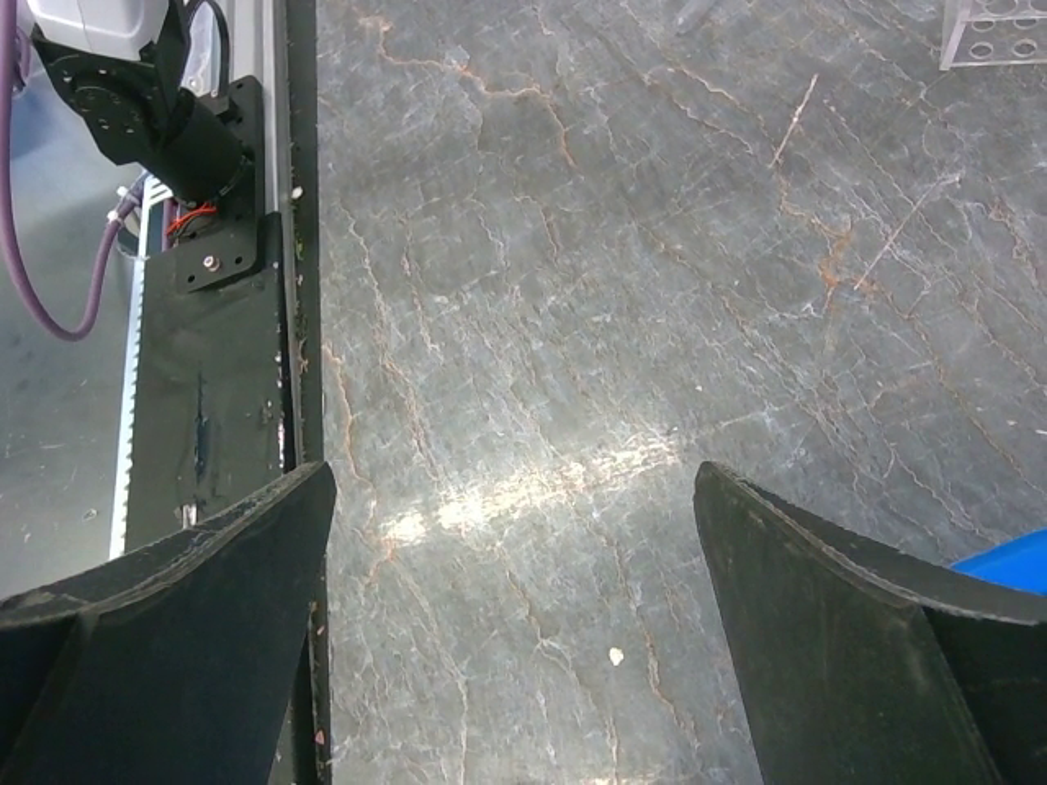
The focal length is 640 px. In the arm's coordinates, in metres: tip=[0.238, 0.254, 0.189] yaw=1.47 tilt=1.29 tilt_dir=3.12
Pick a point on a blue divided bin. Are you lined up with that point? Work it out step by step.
Blue divided bin: pixel (1016, 565)
Spot straight below the gripper: (616, 580)
Error right in the picture ≈ 0.132 m
Error up in the picture ≈ -0.012 m, ignoring height (the point only appears above the landing spot because of the viewpoint)
Picture right, in the arm's axes = (cos(yaw), sin(yaw)) = (cos(1.47), sin(1.47)) = (0.101, 0.995)
Picture up, in the arm's axes = (-sin(yaw), cos(yaw)) = (-0.995, 0.101)
Move = error right · picture right + error up · picture up = 0.132 · (0.101, 0.995) + (-0.012) · (-0.995, 0.101) = (0.025, 0.130) m
New position = tip + move = (0.238, 0.254) + (0.025, 0.130) = (0.263, 0.384) m
Distance to move = √(0.025² + 0.130²) = 0.132 m
Lined up (within 0.02 m)? 0.132 ≥ 0.02, so no
